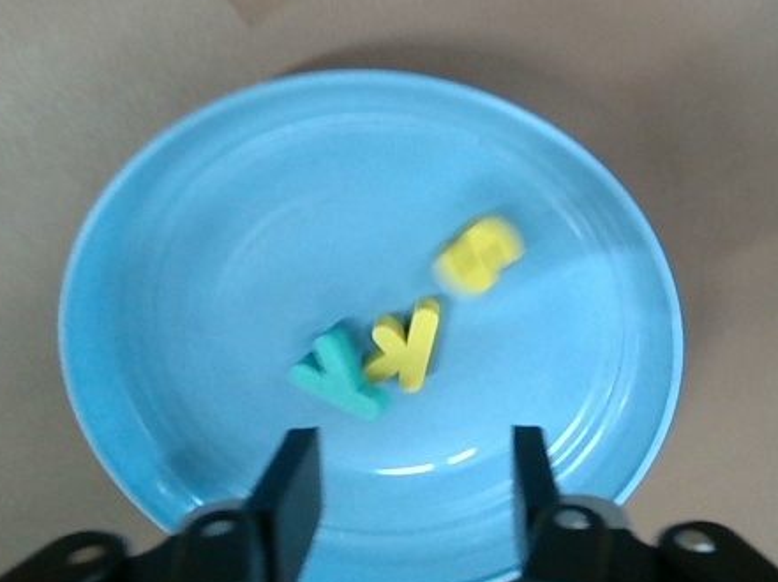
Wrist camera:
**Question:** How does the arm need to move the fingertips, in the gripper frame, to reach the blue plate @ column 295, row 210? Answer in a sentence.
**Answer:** For the jaws to reach the blue plate, they need to travel 4.2 cm to the left, 5.6 cm up and 5.9 cm forward.

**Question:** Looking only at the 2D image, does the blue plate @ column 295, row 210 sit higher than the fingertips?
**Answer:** Yes.

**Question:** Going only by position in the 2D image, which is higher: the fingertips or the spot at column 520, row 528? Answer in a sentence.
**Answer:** In the 2D image, the fingertips appear higher than the spot at column 520, row 528.

